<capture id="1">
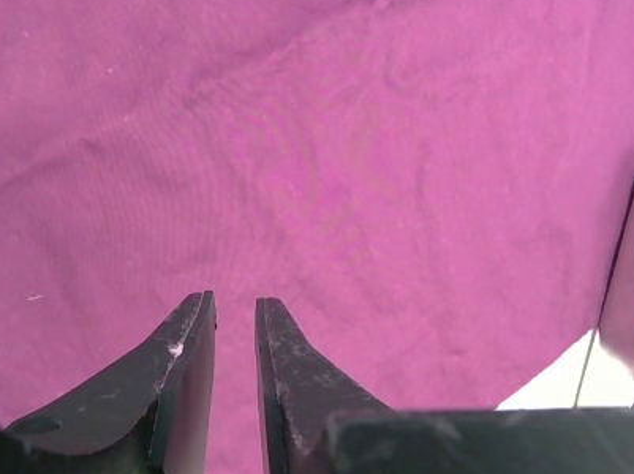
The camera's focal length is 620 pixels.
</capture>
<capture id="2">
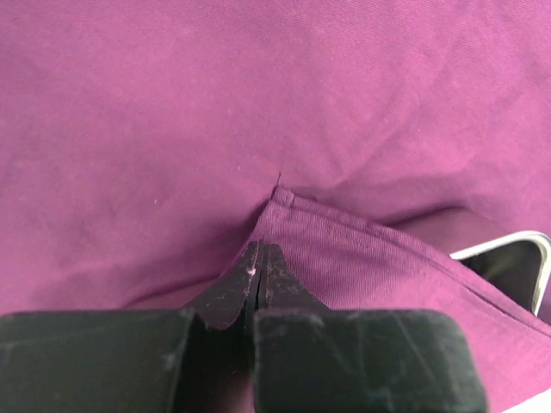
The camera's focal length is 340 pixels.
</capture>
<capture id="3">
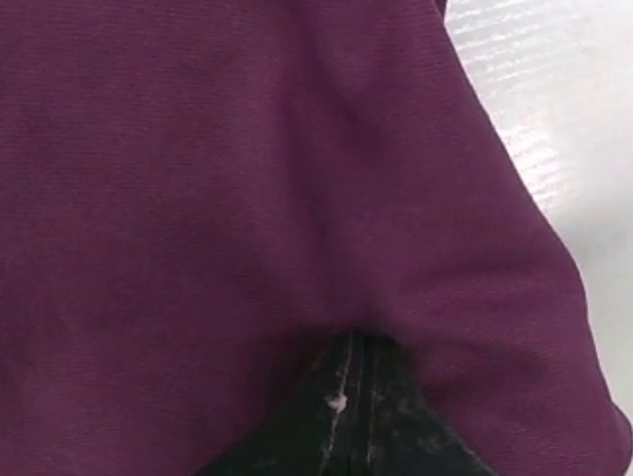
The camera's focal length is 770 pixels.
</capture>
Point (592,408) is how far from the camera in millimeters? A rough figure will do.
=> It's 151 millimeters away.
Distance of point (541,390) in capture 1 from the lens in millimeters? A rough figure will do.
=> The depth is 496 millimeters.
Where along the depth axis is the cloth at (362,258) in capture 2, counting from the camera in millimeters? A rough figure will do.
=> The depth is 150 millimeters.
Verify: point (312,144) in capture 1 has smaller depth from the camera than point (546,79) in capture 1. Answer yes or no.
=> yes
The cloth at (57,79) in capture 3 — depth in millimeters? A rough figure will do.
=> The camera is 140 millimeters from the cloth at (57,79) in capture 3.
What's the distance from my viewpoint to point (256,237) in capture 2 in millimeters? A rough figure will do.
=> Estimated at 151 millimeters.
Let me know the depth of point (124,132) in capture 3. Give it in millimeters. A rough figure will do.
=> Around 145 millimeters.
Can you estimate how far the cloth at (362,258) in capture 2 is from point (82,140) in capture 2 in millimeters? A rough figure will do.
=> Looks like 124 millimeters.
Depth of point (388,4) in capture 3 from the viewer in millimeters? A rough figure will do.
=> It's roughly 136 millimeters from the lens.
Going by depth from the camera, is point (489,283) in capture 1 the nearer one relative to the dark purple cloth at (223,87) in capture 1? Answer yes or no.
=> no
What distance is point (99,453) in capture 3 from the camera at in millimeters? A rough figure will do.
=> The camera is 168 millimeters from point (99,453) in capture 3.
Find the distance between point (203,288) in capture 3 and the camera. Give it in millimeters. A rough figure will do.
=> Around 158 millimeters.
